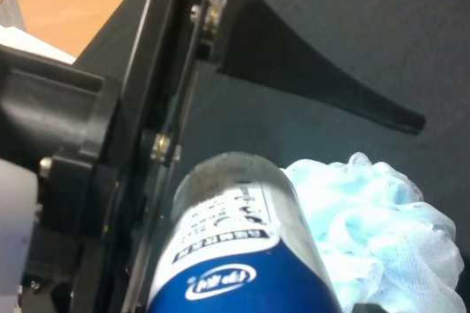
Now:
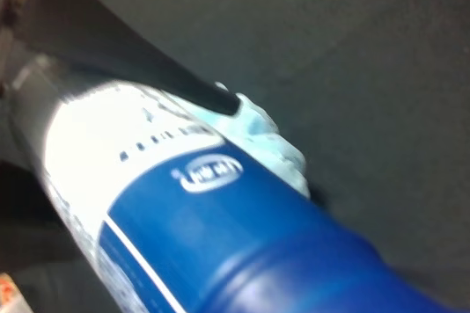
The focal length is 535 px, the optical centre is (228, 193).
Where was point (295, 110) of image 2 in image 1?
[438, 175]
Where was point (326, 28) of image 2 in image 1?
[467, 90]
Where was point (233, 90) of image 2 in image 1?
[369, 158]
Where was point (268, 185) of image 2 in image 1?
moved
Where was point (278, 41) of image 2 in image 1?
[415, 106]
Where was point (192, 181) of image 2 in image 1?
moved
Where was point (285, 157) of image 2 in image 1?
[434, 227]
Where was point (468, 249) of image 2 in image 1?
out of view
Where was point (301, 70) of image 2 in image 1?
[443, 134]
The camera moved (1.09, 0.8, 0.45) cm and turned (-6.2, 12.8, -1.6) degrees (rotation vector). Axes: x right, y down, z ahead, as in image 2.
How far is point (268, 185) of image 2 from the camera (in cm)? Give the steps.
Same point in image 1: it moved, so can't triangulate
Estimated depth ~ 11.2 cm
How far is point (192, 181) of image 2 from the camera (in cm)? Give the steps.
Same point in image 1: it moved, so can't triangulate
Estimated depth ~ 11.1 cm
